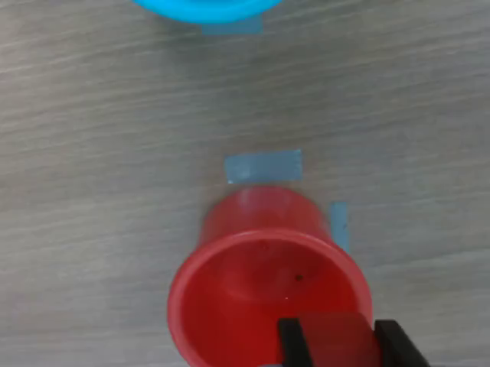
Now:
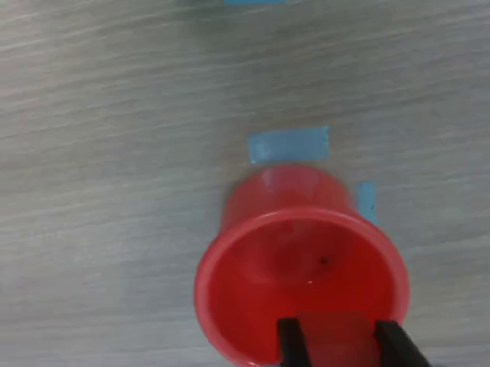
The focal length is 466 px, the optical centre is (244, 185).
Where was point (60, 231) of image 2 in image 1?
[43, 248]
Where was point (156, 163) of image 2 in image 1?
[137, 182]
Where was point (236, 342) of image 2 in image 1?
[210, 357]
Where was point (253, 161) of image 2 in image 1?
[230, 181]
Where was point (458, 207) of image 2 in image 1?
[426, 227]
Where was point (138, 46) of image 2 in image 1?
[120, 72]
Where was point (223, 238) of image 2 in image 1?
[196, 256]
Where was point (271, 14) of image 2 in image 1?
[246, 44]
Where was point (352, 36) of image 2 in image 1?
[322, 65]
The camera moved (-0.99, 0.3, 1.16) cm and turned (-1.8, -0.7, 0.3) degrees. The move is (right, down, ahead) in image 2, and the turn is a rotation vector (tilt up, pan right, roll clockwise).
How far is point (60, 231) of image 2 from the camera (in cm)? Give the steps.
Same point in image 1: (43, 248)
Lens distortion: small
Without the rotation = (43, 248) rotated by (1.8, 0.7, -0.3) degrees = (51, 234)
Shift in x = 51 - 60 = -9 px, too small to triangulate
Depth by eye ≈ 28.1 cm
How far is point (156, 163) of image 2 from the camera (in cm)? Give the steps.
Same point in image 1: (137, 182)
Lens distortion: small
Without the rotation = (137, 182) rotated by (1.8, 0.7, -0.3) degrees = (143, 168)
Shift in x = 143 - 156 = -13 px
Pixels from centre = 143 - 244 = -101 px
Depth = (focal length * move right - pixels from centre * move ahead) / shift = (466 * (-0.99) - (-101) * 1.16) / (-13) = (-461.34 - (-117.16)) / (-13) = -344.18 / (-13) = 26.5 cm
